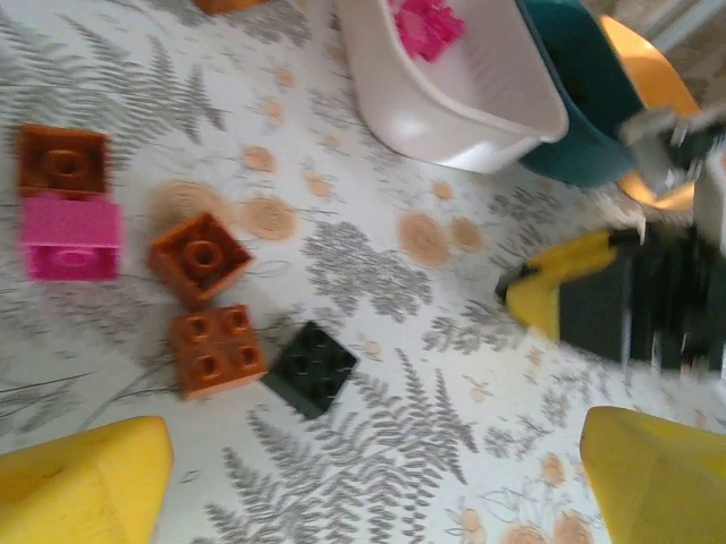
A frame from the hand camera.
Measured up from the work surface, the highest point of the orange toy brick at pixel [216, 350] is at 1 inch.
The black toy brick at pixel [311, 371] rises 1 inch from the work surface.
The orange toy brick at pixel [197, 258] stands 1 inch high.
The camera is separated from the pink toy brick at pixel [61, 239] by 6 inches.
